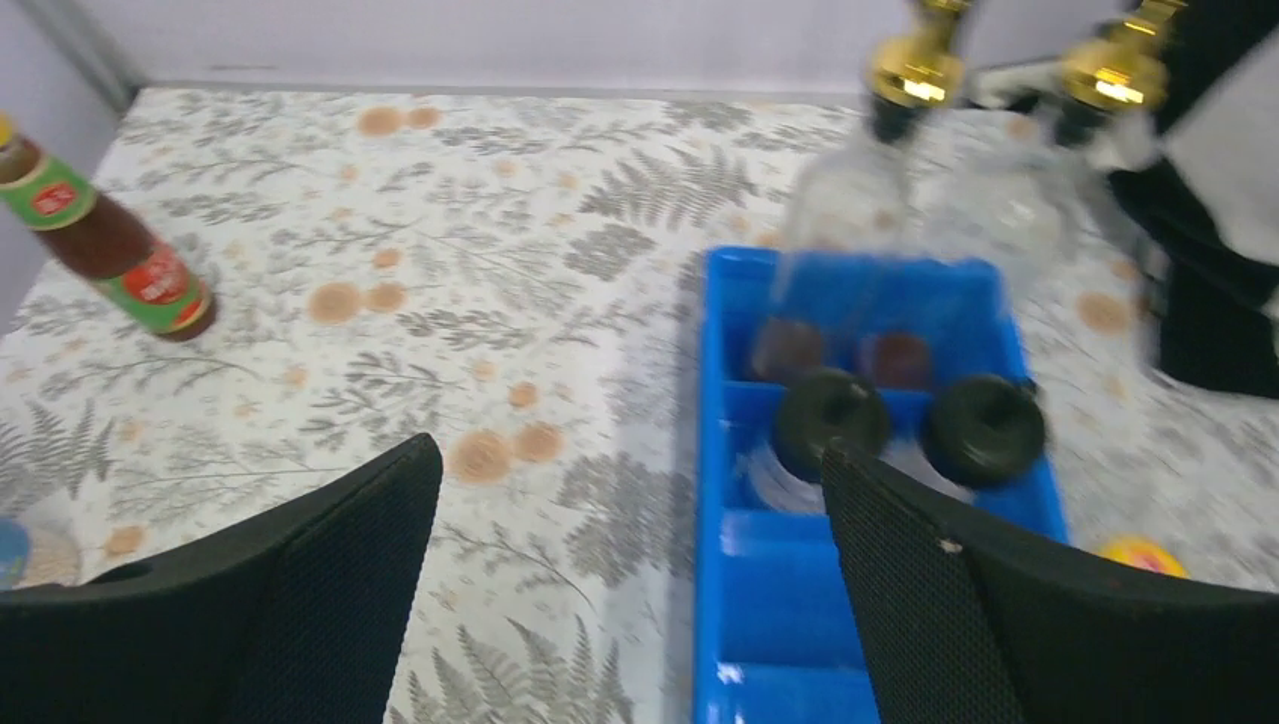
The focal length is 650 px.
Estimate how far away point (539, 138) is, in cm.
59.4
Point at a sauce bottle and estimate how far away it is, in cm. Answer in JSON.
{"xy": [91, 233], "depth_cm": 39.2}
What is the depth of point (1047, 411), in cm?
47.3
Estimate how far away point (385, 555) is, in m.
0.116
